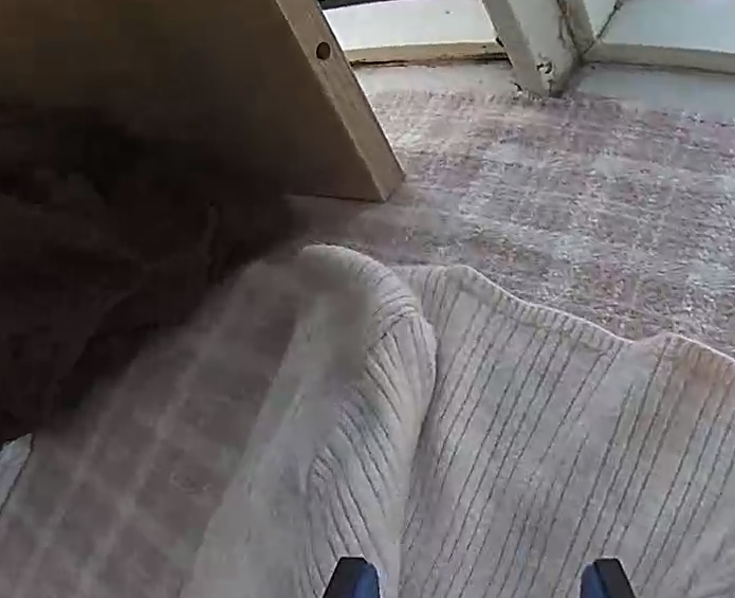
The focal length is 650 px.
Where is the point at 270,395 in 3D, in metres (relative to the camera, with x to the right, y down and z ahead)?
(-0.033, 0.032, 0.218)

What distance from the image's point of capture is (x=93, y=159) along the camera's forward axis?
0.283 meters

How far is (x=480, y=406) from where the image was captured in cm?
17.9

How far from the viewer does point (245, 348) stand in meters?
0.237

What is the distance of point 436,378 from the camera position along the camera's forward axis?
0.629 feet

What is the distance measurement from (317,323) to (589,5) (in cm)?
16.2

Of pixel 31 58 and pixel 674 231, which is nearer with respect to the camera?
pixel 674 231

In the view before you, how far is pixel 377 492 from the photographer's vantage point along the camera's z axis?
0.550ft

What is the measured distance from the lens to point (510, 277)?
20.0 cm

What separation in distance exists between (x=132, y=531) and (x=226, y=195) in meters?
0.144

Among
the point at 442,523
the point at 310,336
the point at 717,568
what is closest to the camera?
the point at 717,568

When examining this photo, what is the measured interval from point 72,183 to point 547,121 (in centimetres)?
20.2

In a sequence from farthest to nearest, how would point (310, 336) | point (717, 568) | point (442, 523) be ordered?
point (310, 336) → point (442, 523) → point (717, 568)

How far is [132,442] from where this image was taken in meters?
0.243

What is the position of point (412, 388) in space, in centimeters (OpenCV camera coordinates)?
(1.3, 2.5, 18.2)

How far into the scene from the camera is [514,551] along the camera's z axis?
0.151 m

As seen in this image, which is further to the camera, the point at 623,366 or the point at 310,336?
the point at 310,336

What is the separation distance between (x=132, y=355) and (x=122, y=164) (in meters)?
0.087

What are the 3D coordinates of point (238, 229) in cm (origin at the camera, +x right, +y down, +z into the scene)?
(-5.6, -3.1, 27.8)

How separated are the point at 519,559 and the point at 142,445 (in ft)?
0.512

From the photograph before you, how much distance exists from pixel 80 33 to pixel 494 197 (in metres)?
0.187

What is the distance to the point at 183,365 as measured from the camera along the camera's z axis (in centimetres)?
25.0

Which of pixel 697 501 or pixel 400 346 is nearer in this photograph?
pixel 697 501
